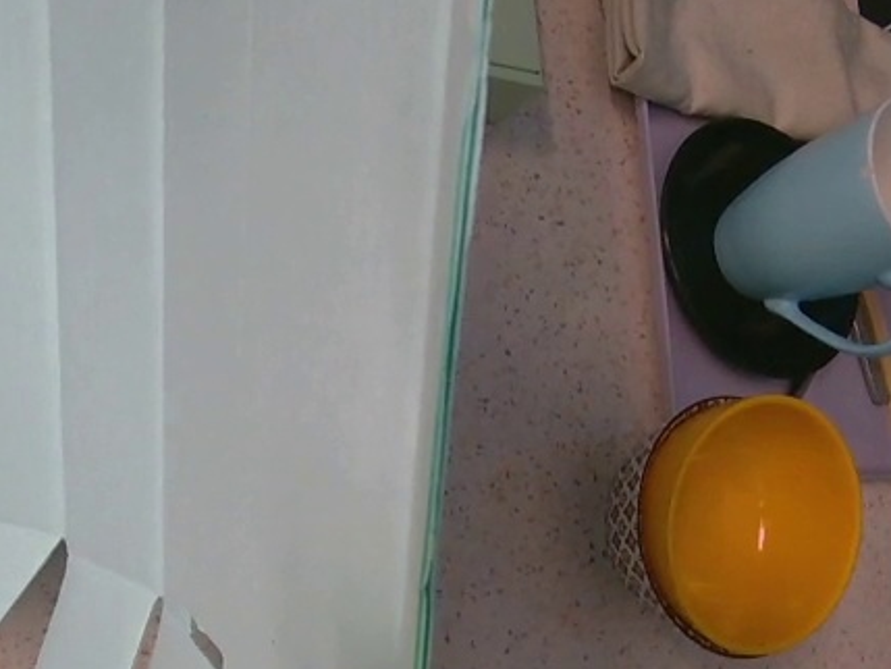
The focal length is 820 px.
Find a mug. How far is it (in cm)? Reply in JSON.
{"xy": [877, 204], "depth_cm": 35.3}
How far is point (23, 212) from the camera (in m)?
0.20
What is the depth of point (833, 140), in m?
0.38
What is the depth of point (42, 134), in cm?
18.9
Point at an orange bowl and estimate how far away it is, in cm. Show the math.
Position in the image: (752, 485)
Endpoints: (750, 397), (750, 655)
Apparent span = 655 - 397 = 258 px
Physical span ≈ 10.9 cm
Distance = focal length × physical span / apparent span = 820 × 10.9 / 258 = 34.6 cm
